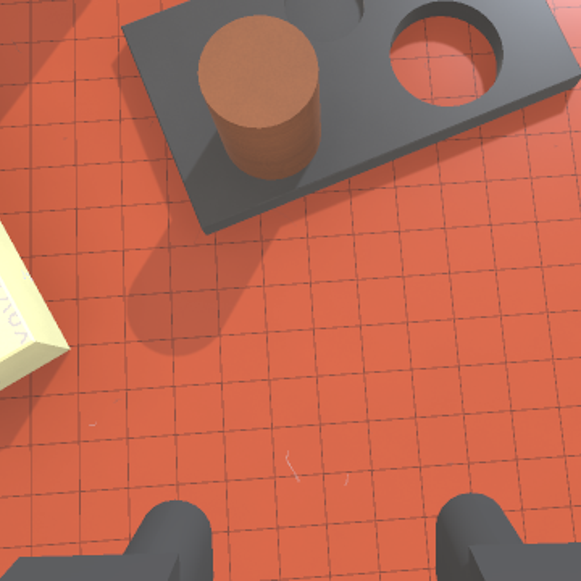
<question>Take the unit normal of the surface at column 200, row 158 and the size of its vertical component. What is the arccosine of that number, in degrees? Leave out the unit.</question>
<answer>0</answer>
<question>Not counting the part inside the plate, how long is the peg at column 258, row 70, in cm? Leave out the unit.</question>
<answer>4.6</answer>
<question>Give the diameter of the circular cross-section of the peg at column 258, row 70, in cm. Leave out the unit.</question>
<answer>3.5</answer>
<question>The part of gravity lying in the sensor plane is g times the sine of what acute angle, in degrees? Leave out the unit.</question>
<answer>10</answer>
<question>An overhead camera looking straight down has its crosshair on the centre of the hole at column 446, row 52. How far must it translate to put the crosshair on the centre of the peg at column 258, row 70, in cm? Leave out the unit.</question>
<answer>6.9</answer>
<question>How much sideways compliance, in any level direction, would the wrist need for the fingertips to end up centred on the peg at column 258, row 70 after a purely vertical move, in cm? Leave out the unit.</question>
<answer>12.2</answer>
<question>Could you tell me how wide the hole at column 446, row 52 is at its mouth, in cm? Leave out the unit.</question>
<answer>4.1</answer>
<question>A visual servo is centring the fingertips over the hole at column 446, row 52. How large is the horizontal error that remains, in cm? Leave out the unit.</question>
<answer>15.6</answer>
